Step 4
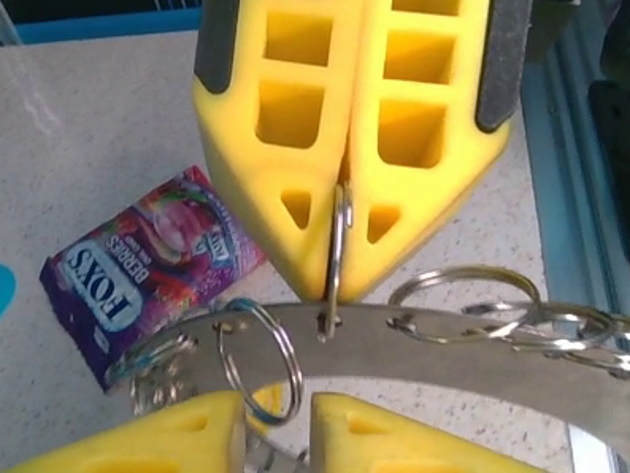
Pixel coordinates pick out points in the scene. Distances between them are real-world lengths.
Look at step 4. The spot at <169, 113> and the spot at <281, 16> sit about 0.559 meters from each other.
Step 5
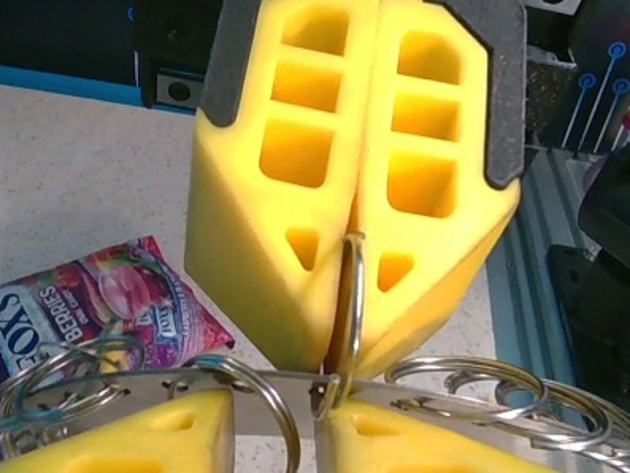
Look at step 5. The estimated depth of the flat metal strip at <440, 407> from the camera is 0.090 meters.
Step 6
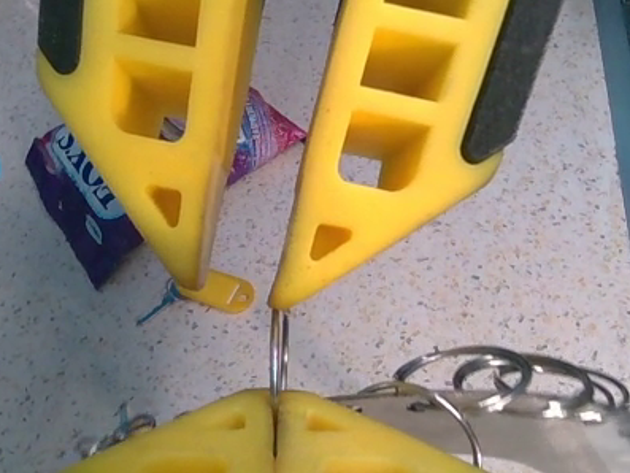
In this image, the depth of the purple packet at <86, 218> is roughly 0.378 meters.
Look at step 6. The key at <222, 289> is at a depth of 0.351 meters.
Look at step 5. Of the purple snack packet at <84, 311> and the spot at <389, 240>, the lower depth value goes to the spot at <389, 240>.
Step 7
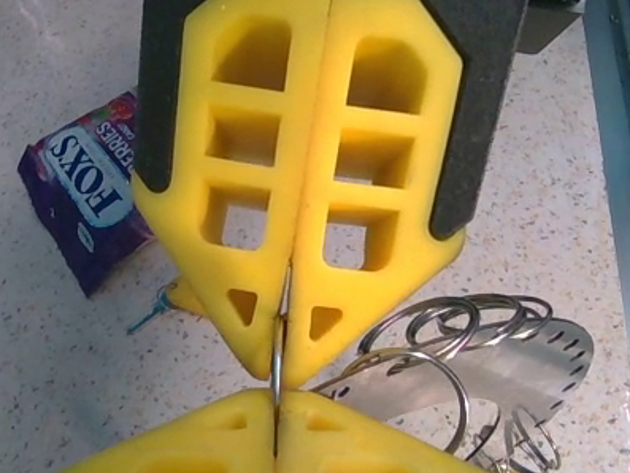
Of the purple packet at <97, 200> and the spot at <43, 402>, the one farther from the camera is the purple packet at <97, 200>.
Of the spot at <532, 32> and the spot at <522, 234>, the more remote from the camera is the spot at <522, 234>.
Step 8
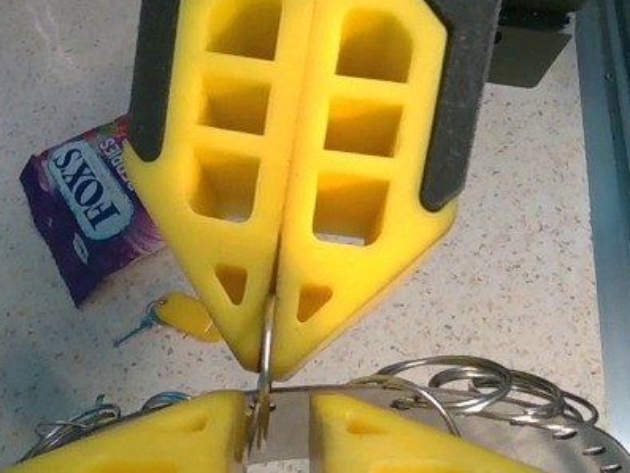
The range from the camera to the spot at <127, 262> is 0.375 meters.
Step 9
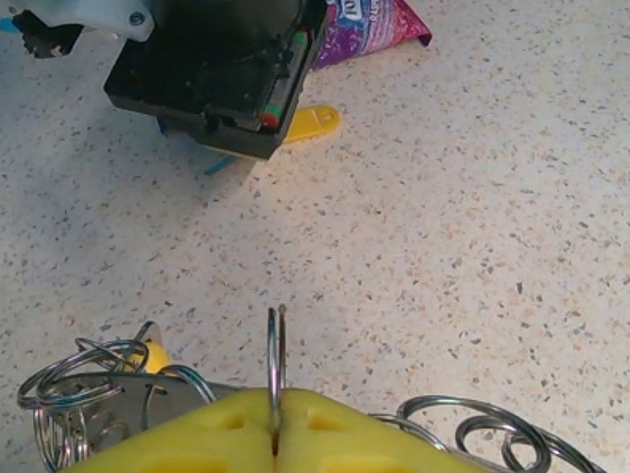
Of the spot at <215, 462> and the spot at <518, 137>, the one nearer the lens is the spot at <215, 462>.
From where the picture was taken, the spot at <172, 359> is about 0.264 meters away.
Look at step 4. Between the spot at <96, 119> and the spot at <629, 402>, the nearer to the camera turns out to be the spot at <629, 402>.
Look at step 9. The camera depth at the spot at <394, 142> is 0.328 meters.
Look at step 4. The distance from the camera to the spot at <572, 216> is 0.472 meters.
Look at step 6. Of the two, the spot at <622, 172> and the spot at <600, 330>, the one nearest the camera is the spot at <600, 330>.
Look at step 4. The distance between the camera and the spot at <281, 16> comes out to 0.094 meters.
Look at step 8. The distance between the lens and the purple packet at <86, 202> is 0.391 meters.
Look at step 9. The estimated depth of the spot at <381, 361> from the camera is 0.263 meters.
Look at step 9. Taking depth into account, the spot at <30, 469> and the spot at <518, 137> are 0.275 meters apart.
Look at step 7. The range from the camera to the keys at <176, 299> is 0.353 meters.
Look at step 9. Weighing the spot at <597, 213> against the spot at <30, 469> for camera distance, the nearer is the spot at <30, 469>.
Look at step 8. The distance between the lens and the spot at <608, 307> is 0.362 meters.
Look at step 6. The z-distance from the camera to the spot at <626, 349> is 0.311 meters.
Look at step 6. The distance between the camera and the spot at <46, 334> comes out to 0.351 meters.
